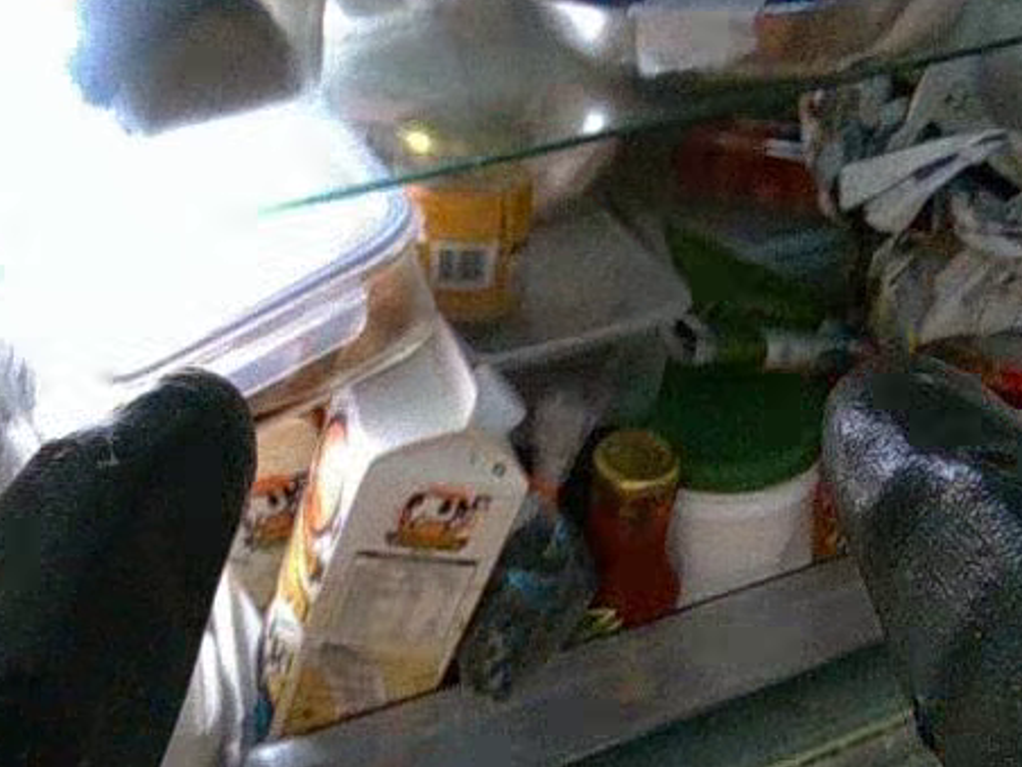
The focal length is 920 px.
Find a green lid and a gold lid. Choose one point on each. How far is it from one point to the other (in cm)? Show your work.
Green lid: pixel (742, 431), depth ≈ 43.1 cm
Gold lid: pixel (638, 462), depth ≈ 40.6 cm
Difference in the image plane ≈ 5.5 cm
Depth difference = 43.1 - 40.6 = 2.5 cm
Distance = √(difference in the image plane² + depth difference²) = √(5.5² + 2.5²) = 6.0 cm
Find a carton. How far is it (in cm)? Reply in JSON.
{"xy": [412, 496], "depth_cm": 35.2}
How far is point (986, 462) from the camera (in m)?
0.074
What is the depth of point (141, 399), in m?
0.085
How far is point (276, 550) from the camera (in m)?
0.451
